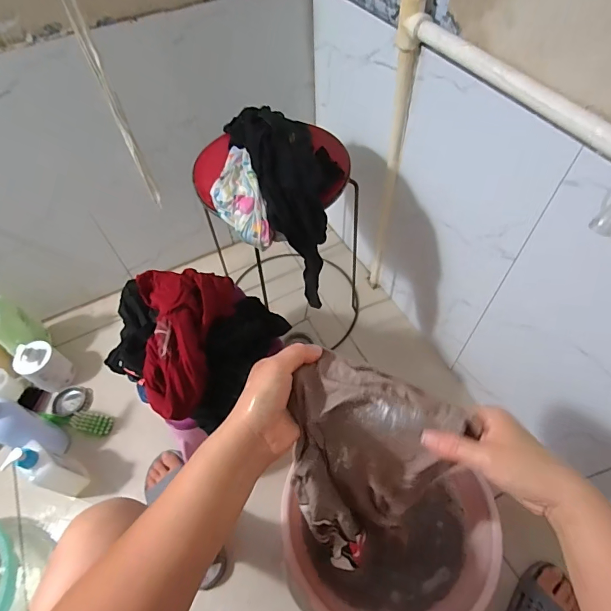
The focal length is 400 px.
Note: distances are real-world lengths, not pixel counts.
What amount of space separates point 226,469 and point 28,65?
2.623ft

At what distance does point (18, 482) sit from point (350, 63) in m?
1.123

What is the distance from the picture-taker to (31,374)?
0.948 meters

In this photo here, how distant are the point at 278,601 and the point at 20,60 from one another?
108.1 cm

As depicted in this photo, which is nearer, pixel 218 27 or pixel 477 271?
pixel 477 271

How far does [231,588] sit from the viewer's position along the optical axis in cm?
76.6

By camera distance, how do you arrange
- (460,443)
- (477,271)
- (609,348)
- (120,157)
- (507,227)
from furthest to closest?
(120,157)
(477,271)
(507,227)
(609,348)
(460,443)

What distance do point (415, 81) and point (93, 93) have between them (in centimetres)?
63.0

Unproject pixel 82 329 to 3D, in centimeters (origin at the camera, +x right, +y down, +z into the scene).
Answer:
(-61.1, 6.5, 110.2)

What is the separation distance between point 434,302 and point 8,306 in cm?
98.4

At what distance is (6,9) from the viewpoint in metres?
0.651

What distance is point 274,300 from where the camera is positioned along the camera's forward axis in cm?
110.2

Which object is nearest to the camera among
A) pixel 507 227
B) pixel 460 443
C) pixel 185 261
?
pixel 460 443

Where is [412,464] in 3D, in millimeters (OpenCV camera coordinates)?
(111, 165, 415)

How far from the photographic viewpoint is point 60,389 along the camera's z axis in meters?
0.987

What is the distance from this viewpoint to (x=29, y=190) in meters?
0.896

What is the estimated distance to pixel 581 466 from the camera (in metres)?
0.687

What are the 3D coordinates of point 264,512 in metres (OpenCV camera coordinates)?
(-0.087, 0.437, 0.850)

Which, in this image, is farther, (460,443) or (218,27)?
(218,27)

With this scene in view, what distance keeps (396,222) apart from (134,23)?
634 mm

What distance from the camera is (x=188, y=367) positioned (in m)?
0.517

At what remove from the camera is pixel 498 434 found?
355 mm

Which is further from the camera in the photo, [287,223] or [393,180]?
[393,180]
